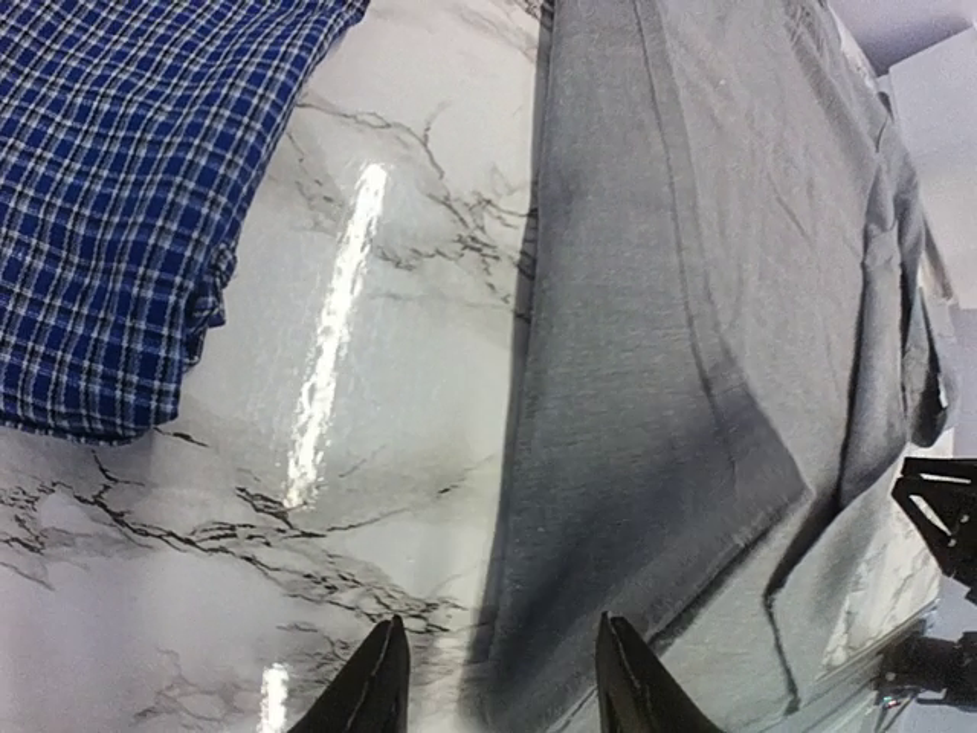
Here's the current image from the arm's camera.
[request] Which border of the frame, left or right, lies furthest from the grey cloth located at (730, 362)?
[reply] left
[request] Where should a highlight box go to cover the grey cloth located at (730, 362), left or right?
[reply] right
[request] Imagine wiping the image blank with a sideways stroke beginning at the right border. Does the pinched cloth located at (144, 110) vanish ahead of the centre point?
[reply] no
